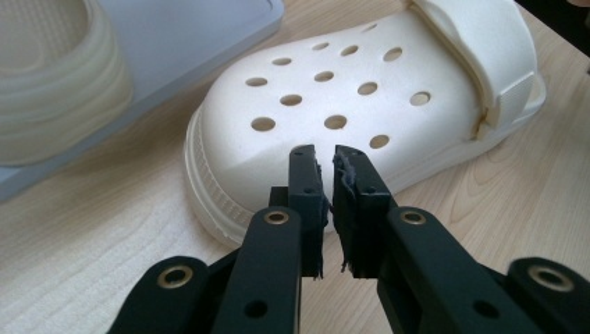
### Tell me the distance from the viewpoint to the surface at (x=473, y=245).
20.1 cm

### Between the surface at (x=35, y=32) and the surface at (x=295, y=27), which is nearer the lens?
the surface at (x=35, y=32)

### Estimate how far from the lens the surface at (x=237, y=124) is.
12.1 cm

